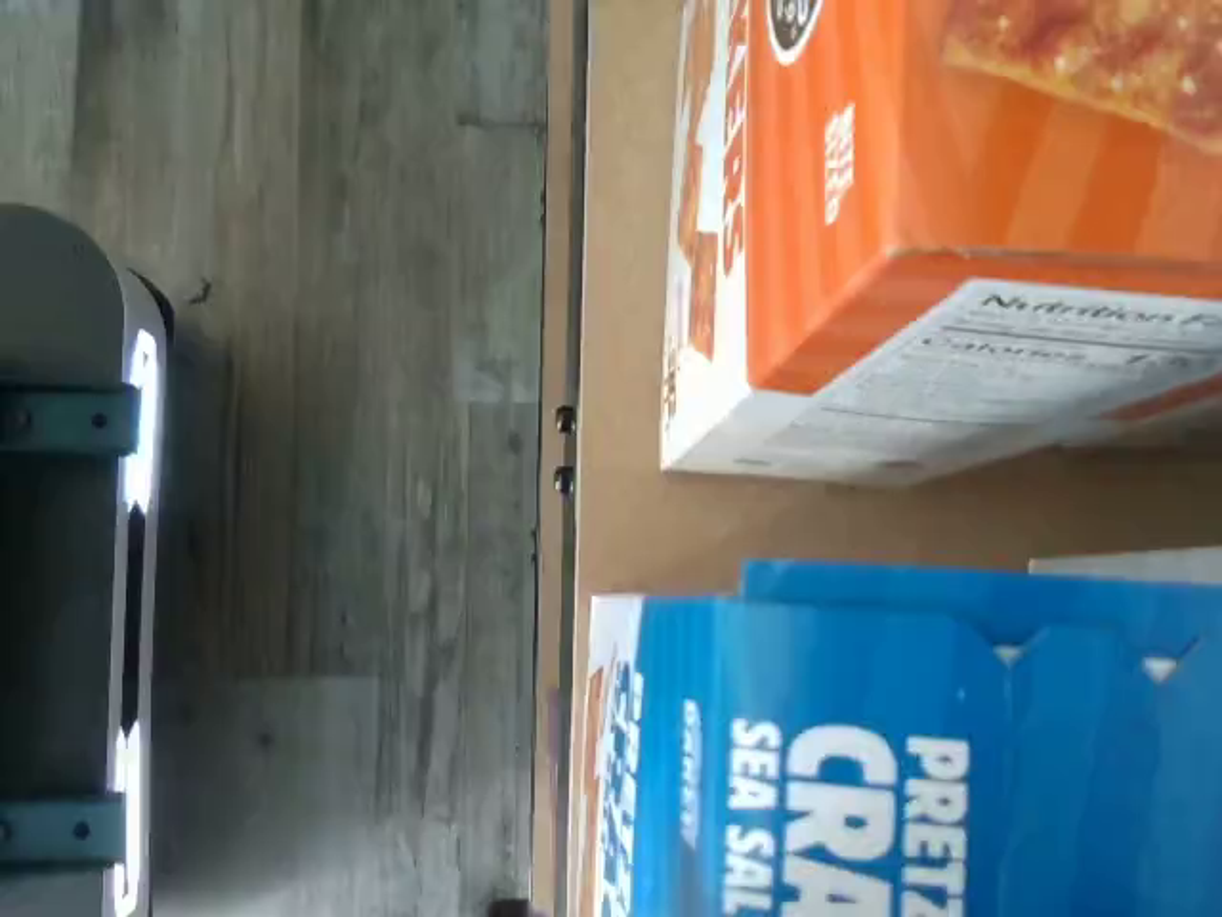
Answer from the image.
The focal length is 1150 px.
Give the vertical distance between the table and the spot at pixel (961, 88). 0.209 m.
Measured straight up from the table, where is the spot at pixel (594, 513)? 0.000 m.
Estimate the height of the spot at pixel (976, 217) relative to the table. 0.209 m.
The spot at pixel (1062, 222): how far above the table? 0.210 m.
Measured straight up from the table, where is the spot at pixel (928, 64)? 0.209 m.
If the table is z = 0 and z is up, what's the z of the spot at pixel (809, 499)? 0.000 m.
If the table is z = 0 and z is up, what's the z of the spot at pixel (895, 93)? 0.207 m.
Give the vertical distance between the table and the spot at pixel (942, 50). 0.209 m.
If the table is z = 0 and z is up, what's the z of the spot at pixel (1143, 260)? 0.210 m.
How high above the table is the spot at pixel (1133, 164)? 0.211 m.
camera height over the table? 0.326 m.
